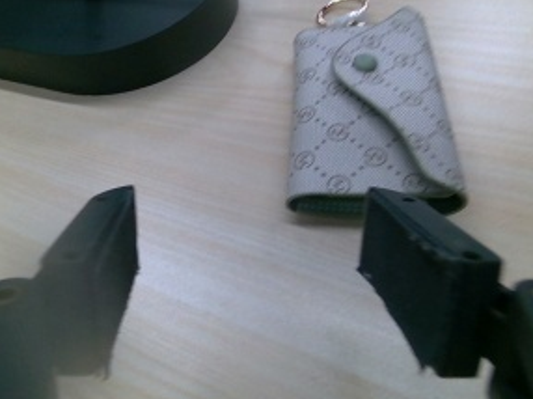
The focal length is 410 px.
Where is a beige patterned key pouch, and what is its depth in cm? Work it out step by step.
Location: (371, 137)
Edge pixels: (295, 112), (444, 109)
Apparent size = √((444 − 295)² + (112 − 109)²) = 149 px
True size ≈ 5.9 cm
Depth = focal length × true size ÷ apparent size = 410 × 5.9 ÷ 149 = 16.2 cm
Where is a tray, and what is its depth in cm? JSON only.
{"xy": [68, 28], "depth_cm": 27.8}
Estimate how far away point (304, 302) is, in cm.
15.1
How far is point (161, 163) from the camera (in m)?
0.200
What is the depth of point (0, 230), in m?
0.193
